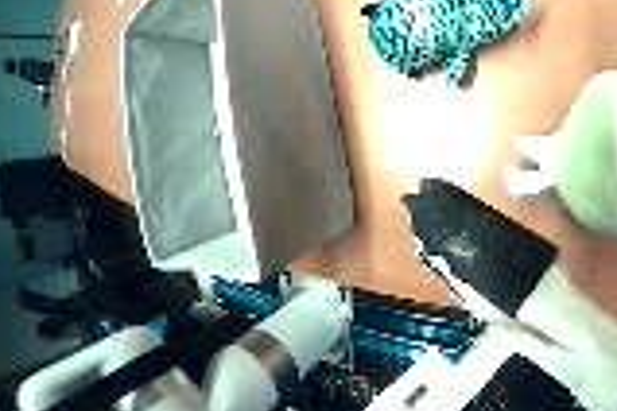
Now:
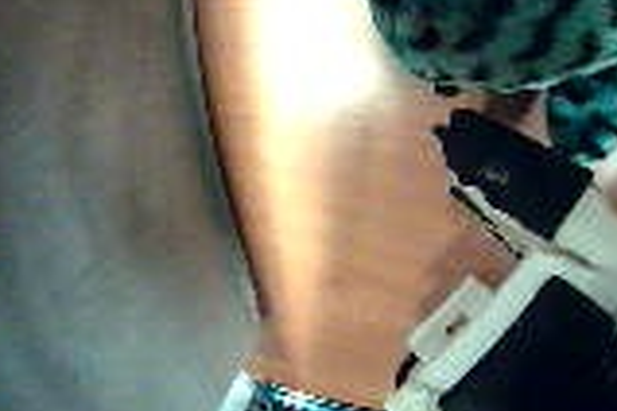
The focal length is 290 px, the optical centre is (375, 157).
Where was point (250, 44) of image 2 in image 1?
[352, 79]
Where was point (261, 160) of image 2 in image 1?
[358, 122]
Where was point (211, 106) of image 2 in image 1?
[338, 105]
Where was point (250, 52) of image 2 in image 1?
[352, 82]
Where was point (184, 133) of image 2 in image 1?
[329, 110]
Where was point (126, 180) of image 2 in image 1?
[313, 115]
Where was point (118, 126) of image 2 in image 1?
[312, 99]
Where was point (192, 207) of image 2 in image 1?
[331, 137]
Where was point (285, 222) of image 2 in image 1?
[367, 148]
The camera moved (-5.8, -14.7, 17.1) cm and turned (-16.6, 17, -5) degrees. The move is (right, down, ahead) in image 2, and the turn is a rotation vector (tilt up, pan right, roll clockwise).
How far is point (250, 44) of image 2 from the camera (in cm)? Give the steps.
Same point in image 1: (352, 79)
Lens distortion: too large to triangulate
Estimated depth ~ 11.2 cm
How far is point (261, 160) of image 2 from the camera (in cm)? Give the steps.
Same point in image 1: (358, 122)
Lens distortion: small
Corrected for the turn = (358, 122) rotated by (16.6, -17, 5) degrees = (269, 19)
Shift in y = 19 - 160 = -141 px
Pixels from centre = 19 - 157 = -138 px
Depth = (focal length * move down - pixels from centre * move ahead) / shift = (290 * (-14.7) - (-138) * 17.1) / (-141) = (-4263 - (-2359.8)) / (-141) = -1903.2 / (-141) = 13.5 cm
